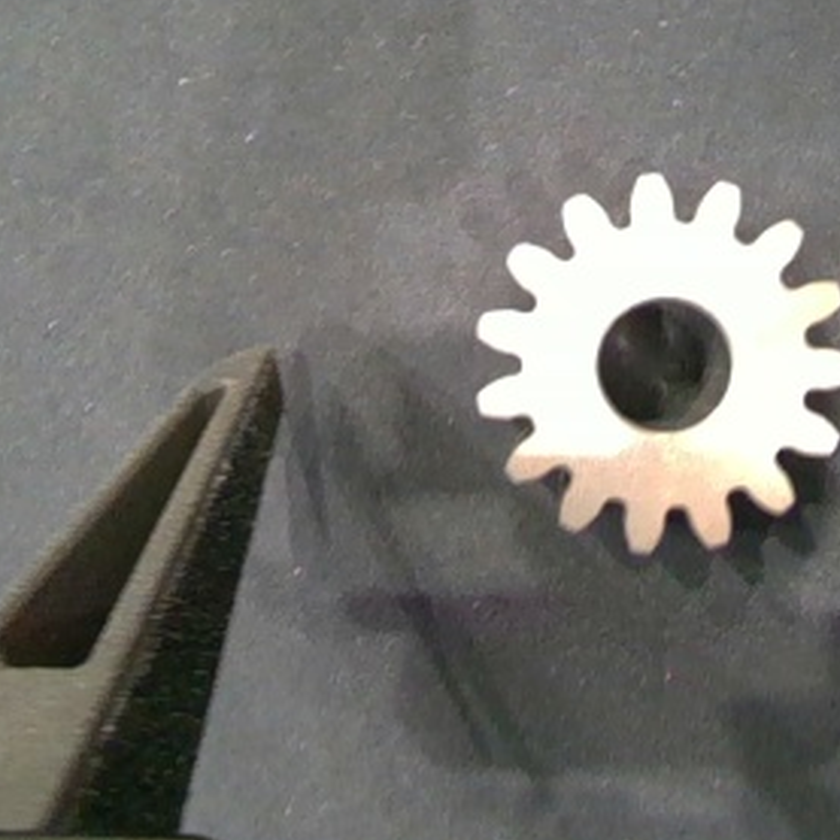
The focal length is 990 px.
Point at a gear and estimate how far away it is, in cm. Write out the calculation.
Pixel: (665, 468)
Endpoints: (658, 176), (672, 510)
Size in pixels = sqrt((672 - 658)^2 + (510 - 176)^2) = 334 px
Physical size: about 3.8 cm
Depth = focal length * physical size / size in pixels = 990 * 3.8 / 334 = 11.3 cm
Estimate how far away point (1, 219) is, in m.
0.138
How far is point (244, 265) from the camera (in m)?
0.138
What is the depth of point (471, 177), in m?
0.136
